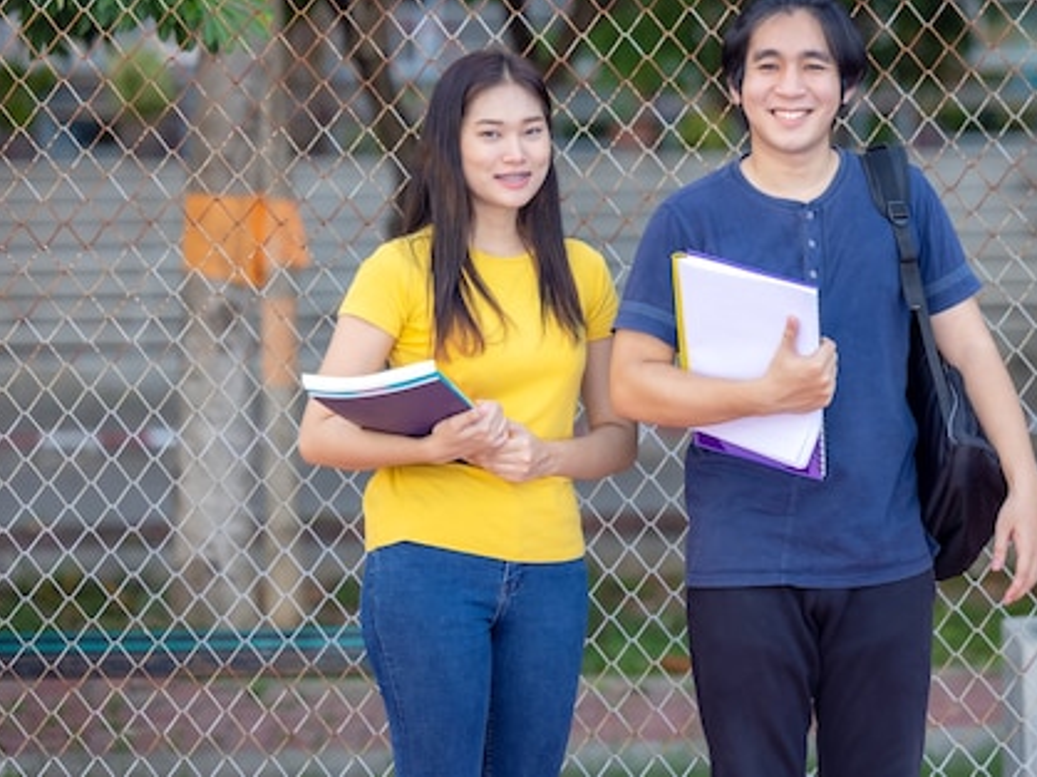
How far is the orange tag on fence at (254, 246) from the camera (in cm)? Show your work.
Endpoints: (181, 240), (307, 240)
Physical span ≈ 29.7 cm
Apparent span = 307 - 181 = 126 px
Focal length ≈ 3740 px
Depth = focal length * physical span / apparent span = 3740 * 29.7 / 126 = 881.6 cm
